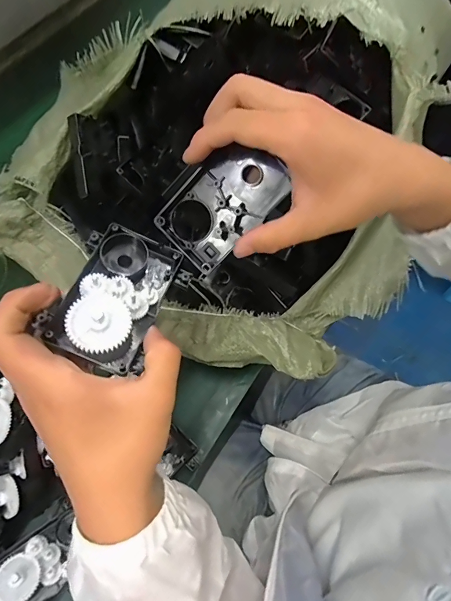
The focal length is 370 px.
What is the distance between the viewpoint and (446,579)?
0.702 ft

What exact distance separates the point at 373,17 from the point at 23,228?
1.599 ft

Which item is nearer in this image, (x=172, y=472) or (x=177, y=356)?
(x=177, y=356)

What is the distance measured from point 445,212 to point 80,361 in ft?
0.911

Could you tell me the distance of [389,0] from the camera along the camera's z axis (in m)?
0.423

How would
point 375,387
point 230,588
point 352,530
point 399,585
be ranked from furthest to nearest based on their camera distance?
point 375,387
point 352,530
point 230,588
point 399,585

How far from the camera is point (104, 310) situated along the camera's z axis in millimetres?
243

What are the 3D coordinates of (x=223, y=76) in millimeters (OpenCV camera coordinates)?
(-2, -263, 428)

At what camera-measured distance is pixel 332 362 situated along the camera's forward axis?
41.3 centimetres

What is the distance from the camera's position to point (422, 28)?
1.442ft

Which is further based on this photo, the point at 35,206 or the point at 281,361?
the point at 35,206

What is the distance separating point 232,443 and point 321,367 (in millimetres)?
240

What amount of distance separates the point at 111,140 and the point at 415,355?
109.6 cm

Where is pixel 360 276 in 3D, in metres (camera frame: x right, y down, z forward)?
(0.160, -0.028, 0.432)

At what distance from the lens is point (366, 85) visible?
40.1 centimetres

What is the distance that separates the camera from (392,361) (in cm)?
122.3

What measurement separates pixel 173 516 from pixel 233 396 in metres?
0.231

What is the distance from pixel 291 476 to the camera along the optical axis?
47.9 cm

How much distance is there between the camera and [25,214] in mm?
463

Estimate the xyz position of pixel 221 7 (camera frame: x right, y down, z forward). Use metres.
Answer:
(-0.005, -0.365, 0.455)

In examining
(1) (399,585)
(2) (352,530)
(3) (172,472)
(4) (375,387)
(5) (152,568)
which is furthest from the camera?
(4) (375,387)

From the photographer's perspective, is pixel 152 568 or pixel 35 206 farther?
pixel 35 206

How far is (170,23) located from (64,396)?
0.495 metres
